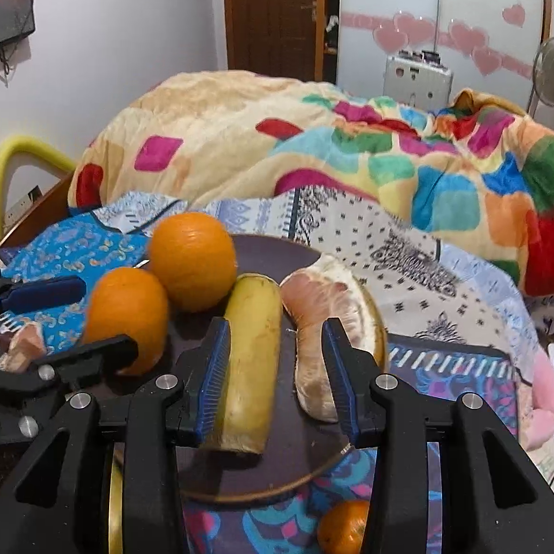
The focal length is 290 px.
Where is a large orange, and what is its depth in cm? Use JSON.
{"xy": [191, 250], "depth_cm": 16.2}
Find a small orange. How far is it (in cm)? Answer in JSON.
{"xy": [127, 300], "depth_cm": 13.8}
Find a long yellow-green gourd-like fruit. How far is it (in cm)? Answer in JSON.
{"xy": [254, 308], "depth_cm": 16.0}
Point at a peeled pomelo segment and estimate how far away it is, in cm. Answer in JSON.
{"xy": [323, 291], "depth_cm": 18.3}
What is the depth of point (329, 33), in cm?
144.1
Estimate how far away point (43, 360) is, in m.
0.083
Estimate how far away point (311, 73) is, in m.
2.090
